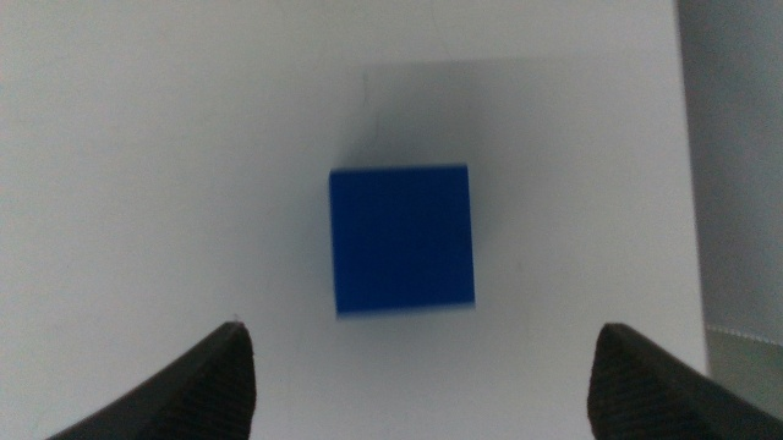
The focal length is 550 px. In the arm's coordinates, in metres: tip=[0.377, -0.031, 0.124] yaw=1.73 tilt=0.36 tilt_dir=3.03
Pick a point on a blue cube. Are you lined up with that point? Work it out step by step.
Blue cube: at (401, 240)
Where the gripper would land: (383, 298)
Offset right in the picture ≈ 0.007 m
Offset up in the picture ≈ 0.023 m
Picture right, in the arm's axes = (cos(yaw), sin(yaw)) = (cos(1.73), sin(1.73)) = (-0.159, 0.987)
Picture up, in the arm's axes = (-sin(yaw), cos(yaw)) = (-0.987, -0.159)
Move = offset right × picture right + offset up × picture up = 0.007 × (-0.159, 0.987) + 0.023 × (-0.987, -0.159) = (-0.024, 0.003) m
New position = tip + move = (0.377, -0.031) + (-0.024, 0.003) = (0.353, -0.028) m
Length of the move = √((-0.024)² + 0.003²) = 0.024 m
Lined up (within 0.02 m)? 0.024 ≥ 0.02, so no
